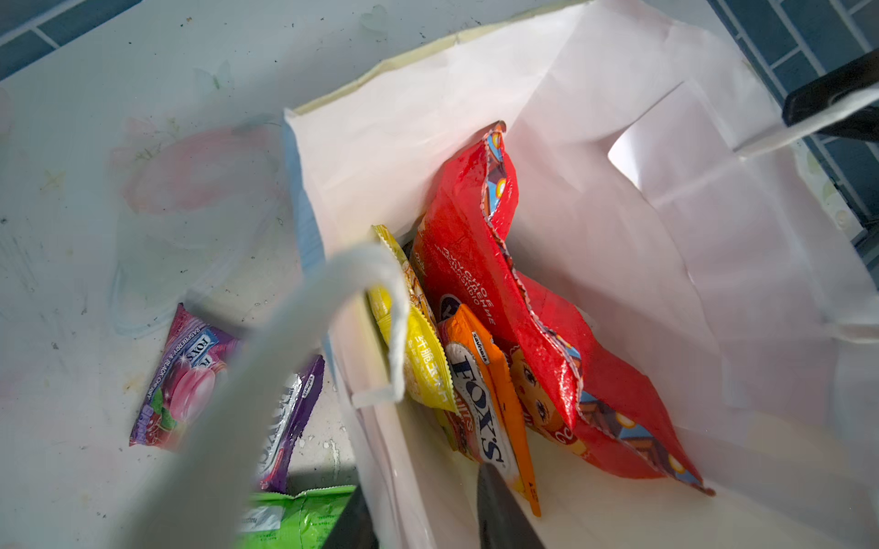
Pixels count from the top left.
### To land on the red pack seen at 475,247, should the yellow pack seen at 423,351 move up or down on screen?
up

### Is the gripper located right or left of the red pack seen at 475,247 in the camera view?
left

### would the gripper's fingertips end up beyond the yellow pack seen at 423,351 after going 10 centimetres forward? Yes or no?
yes

